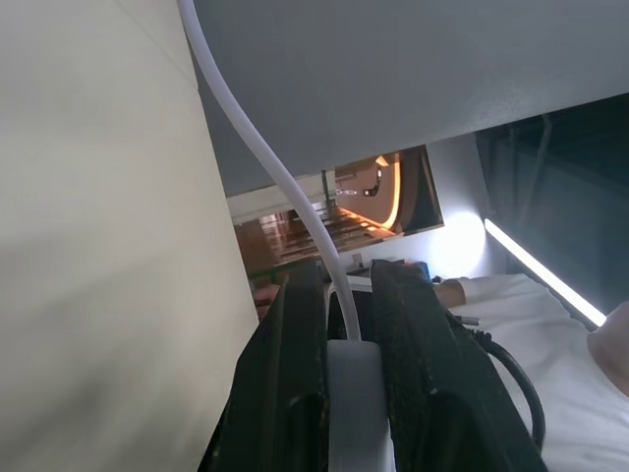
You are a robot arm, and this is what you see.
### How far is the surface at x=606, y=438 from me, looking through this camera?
60.2 cm

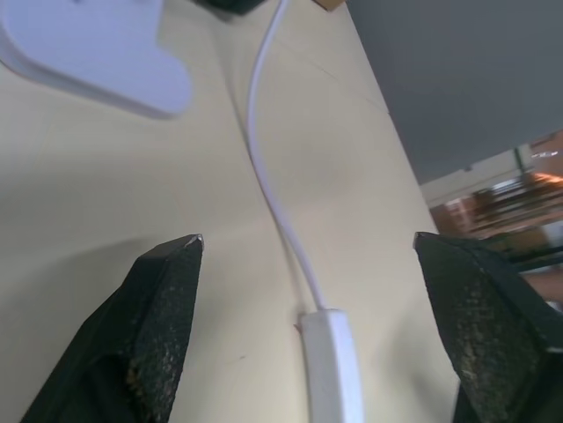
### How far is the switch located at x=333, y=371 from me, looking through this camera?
17.5 cm

